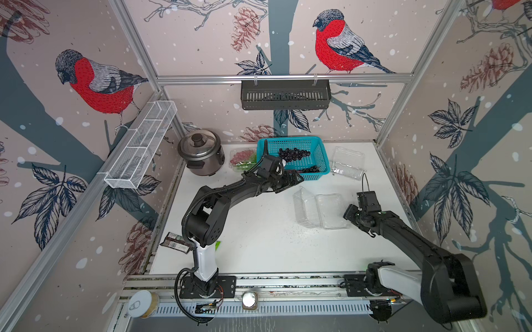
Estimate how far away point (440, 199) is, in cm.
79.0
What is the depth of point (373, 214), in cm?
64.8
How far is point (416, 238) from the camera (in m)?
0.513
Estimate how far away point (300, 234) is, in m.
0.881
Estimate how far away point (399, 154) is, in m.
1.101
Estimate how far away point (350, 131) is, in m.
1.227
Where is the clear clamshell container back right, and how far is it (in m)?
(348, 163), 1.134 m
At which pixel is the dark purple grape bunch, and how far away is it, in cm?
(288, 155), 112.9 cm
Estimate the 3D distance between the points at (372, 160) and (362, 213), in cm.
49.5
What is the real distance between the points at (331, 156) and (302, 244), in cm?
52.8
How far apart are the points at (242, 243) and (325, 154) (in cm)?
58.7
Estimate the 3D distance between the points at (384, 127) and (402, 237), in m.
0.818
